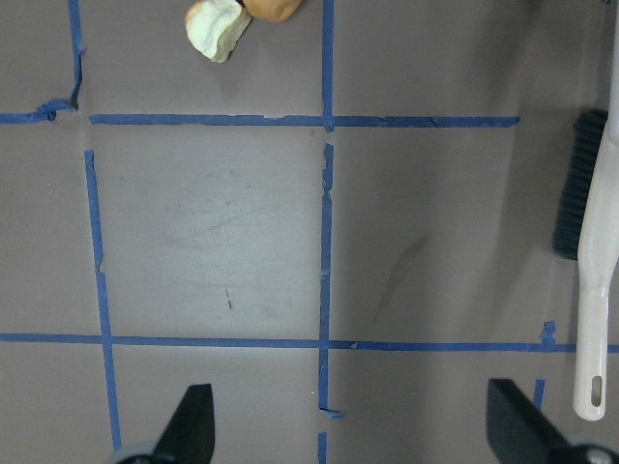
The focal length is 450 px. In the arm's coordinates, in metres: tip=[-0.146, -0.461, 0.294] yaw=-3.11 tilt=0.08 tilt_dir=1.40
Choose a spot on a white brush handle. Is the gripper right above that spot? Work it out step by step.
White brush handle: at (598, 246)
Going straight down, the gripper lands at: (330, 231)
Gap right in the picture ≈ 0.237 m
Gap up in the picture ≈ -0.006 m
Picture right, in the arm's axes = (cos(yaw), sin(yaw)) = (cos(-3.11), sin(-3.11)) = (-1.000, -0.032)
Picture up, in the arm's axes = (-sin(yaw), cos(yaw)) = (0.032, -1.000)
Move = gap right * picture right + gap up * picture up = 0.237 * (-1.000, -0.032) + (-0.006) * (0.032, -1.000) = (-0.237, -0.002) m
Target = tip + move = (-0.146, -0.461) + (-0.237, -0.002) = (-0.383, -0.463) m
Distance to move = sqrt((-0.237)^2 + (-0.002)^2) = 0.237 m
Lined up (within 0.02 m)? 0.237 >= 0.02, so no
